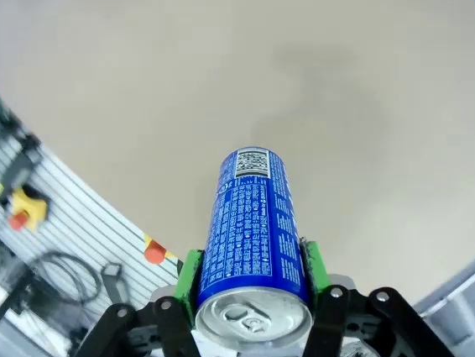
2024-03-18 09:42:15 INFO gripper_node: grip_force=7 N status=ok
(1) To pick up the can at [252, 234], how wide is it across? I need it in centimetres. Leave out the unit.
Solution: 4.5
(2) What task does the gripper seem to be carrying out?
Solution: It seems to be gripping and holding a drink can.
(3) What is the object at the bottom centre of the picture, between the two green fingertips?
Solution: It is a blue drink can with white printing.
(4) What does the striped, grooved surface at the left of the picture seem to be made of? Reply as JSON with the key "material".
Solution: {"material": "metal"}
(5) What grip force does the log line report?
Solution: The log line reports a grip force of 7 N.
